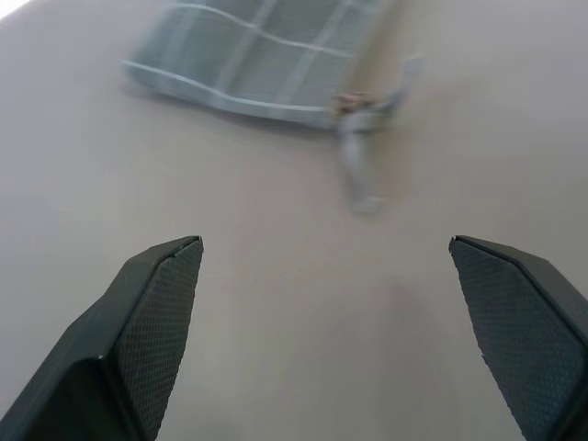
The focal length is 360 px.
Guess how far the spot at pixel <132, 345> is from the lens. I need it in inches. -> ~2.4 inches
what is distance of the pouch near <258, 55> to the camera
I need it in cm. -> ~18.7 centimeters
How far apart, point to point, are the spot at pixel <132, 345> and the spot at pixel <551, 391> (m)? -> ~0.072 meters
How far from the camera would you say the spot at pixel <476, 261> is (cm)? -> ~9.0 centimeters
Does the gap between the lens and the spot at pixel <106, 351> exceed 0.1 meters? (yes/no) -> No
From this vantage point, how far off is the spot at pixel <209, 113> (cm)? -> ~17.3 centimeters
